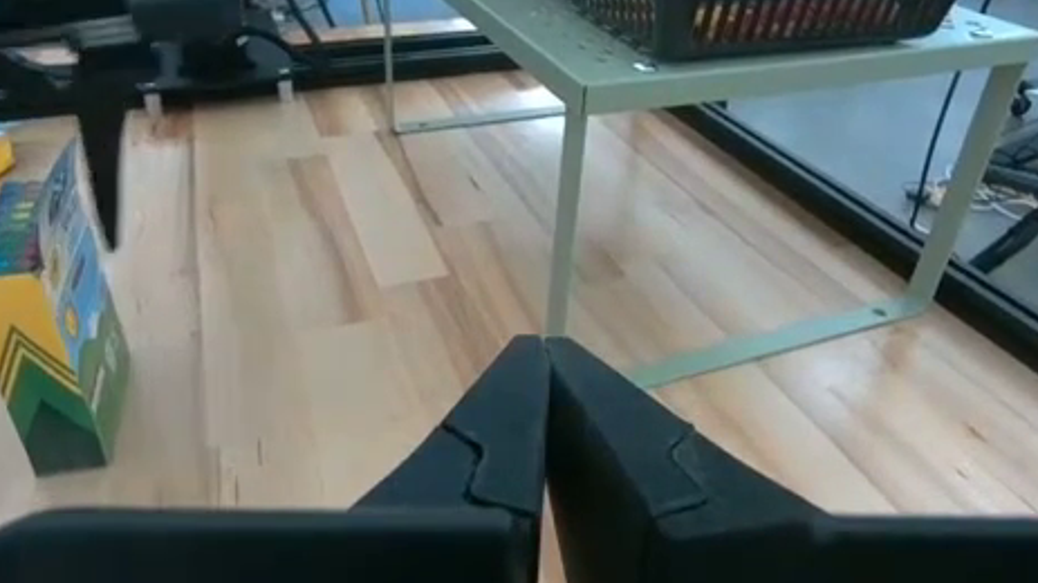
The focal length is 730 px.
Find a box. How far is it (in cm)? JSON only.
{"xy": [30, 281], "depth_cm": 24.5}
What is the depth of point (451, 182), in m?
0.51
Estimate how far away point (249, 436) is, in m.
0.31
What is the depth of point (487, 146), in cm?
56.0
